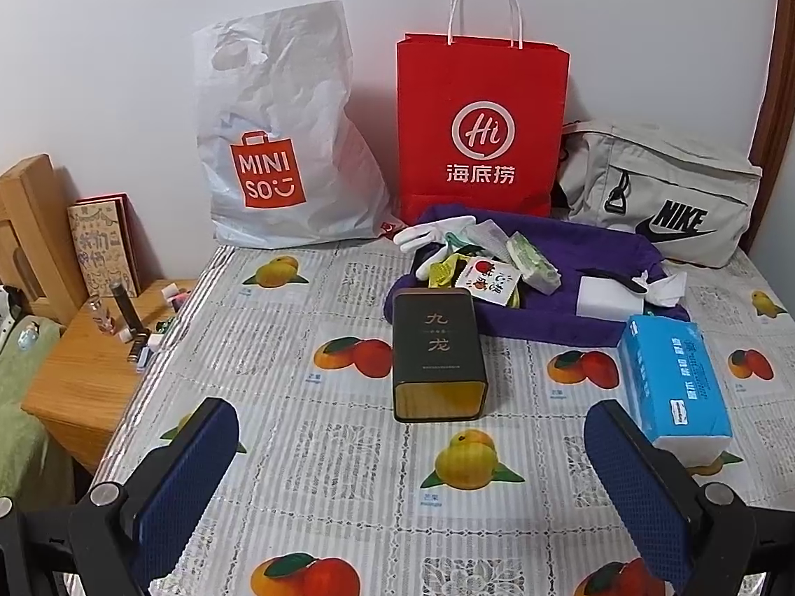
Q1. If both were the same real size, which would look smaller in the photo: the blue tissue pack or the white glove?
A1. the white glove

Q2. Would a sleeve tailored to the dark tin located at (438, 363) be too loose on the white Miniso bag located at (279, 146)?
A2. no

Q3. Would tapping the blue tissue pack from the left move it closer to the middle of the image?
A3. no

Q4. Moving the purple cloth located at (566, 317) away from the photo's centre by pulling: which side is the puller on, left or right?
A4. right

